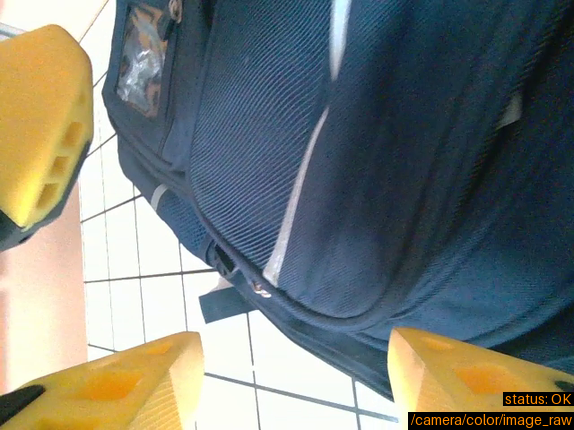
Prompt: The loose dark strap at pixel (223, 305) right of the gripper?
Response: nope

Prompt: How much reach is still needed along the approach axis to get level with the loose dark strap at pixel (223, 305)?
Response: about 18.0cm

